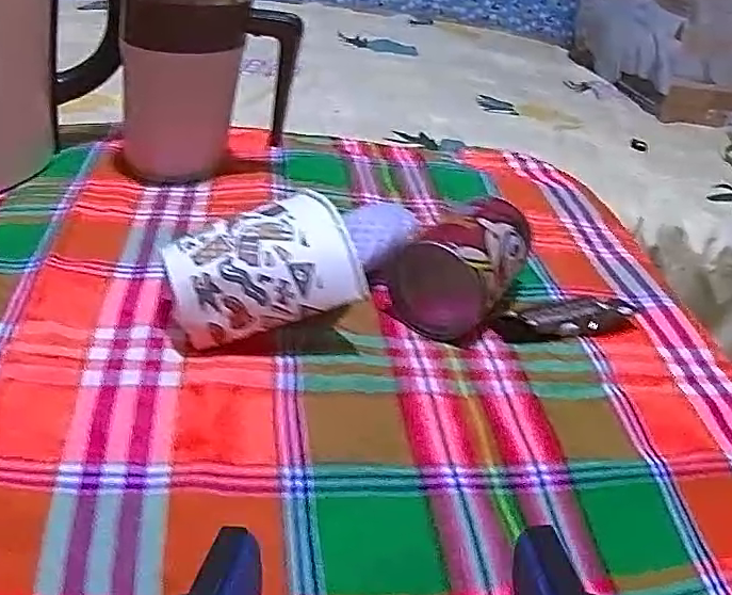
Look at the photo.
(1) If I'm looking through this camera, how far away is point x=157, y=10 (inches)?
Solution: ~14.1 in
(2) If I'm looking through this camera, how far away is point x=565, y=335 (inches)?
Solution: ~13.5 in
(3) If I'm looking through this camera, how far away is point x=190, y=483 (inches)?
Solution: ~8.8 in
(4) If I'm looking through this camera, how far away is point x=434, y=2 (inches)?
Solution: ~58.2 in
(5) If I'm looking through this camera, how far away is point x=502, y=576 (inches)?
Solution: ~8.3 in
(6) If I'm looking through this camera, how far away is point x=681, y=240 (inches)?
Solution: ~28.9 in
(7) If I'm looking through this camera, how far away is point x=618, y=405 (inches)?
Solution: ~11.8 in
